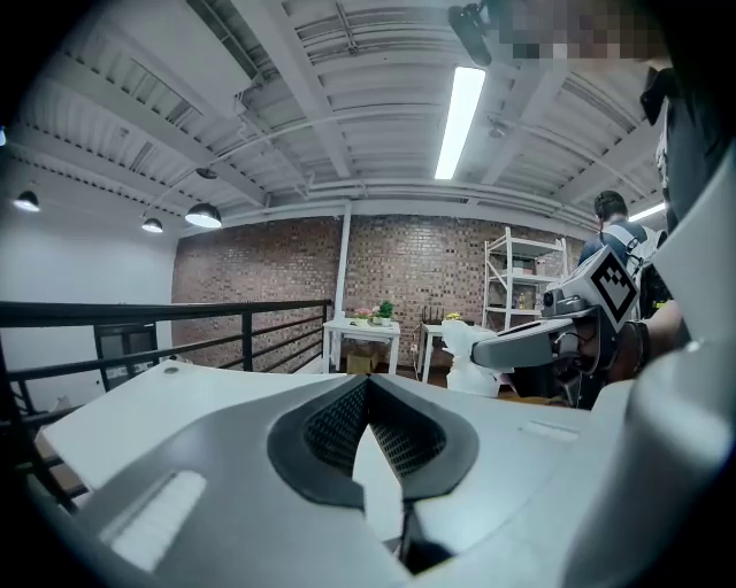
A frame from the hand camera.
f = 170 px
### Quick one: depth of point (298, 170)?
approximately 209 cm

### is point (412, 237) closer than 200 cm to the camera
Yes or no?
no

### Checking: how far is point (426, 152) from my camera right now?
approximately 187 cm

